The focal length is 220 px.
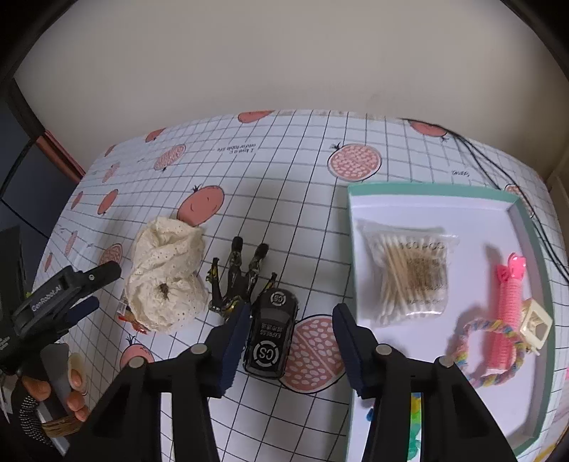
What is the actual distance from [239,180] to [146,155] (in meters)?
0.280

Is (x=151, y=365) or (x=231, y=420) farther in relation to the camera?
(x=231, y=420)

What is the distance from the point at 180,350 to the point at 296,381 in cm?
11.2

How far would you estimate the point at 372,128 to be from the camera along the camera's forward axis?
0.838 ft

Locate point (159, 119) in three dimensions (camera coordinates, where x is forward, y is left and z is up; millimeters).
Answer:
(382, 299, 303)

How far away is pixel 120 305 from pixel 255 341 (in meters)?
0.181

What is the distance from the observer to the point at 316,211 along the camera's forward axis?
0.698 feet

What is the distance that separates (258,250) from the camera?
0.201m

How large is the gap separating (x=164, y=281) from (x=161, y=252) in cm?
2.8

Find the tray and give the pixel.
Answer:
(526, 222)

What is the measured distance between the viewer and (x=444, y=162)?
21.3cm

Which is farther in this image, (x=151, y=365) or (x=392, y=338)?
(x=392, y=338)

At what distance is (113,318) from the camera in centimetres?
20.5

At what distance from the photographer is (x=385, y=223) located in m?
0.189

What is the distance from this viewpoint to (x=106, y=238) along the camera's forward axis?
274 millimetres

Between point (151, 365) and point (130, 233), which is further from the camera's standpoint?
point (130, 233)

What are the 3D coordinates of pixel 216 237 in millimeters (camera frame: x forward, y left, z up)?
(223, 74, 12)

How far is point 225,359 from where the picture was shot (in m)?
0.075
